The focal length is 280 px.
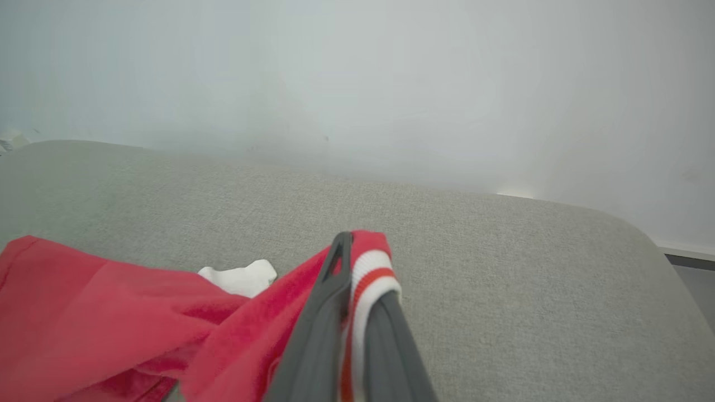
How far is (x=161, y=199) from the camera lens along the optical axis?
33.9 cm

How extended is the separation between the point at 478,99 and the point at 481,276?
35.0 centimetres

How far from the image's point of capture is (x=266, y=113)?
1.983 ft

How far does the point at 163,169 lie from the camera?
387 mm

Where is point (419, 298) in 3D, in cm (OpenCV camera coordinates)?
(5.8, 8.8, 24.3)

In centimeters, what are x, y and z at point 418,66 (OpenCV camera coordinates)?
(11.0, -22.9, 46.5)

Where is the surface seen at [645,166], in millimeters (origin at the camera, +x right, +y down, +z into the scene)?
(561, -65, 497)

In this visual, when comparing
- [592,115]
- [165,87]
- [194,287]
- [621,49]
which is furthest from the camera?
[165,87]

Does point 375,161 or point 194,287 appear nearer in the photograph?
point 194,287

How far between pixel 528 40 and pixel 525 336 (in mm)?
413

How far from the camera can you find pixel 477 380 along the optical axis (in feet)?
0.659

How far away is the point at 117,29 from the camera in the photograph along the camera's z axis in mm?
529

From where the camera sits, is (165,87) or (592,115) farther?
(165,87)

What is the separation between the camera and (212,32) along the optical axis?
1.632 feet

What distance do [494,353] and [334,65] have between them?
48.6 centimetres

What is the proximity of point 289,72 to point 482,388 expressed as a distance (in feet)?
1.803

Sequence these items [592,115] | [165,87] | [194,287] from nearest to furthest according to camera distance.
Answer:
[194,287] → [592,115] → [165,87]

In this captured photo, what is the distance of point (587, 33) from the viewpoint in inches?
14.68

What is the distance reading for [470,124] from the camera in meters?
0.520

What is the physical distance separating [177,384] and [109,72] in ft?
2.468

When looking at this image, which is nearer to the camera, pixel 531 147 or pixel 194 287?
pixel 194 287

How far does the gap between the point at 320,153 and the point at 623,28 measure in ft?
1.844

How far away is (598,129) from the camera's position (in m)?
0.471
